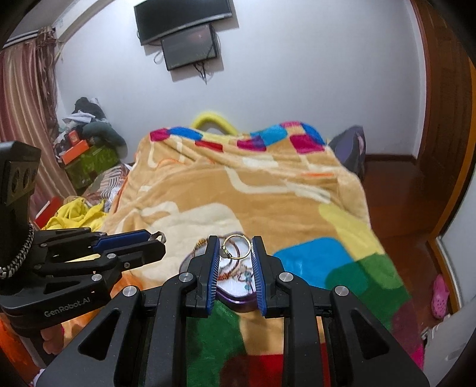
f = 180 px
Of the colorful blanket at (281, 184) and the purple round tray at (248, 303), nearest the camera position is the purple round tray.
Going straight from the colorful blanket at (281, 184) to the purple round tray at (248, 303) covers 26.1 centimetres.
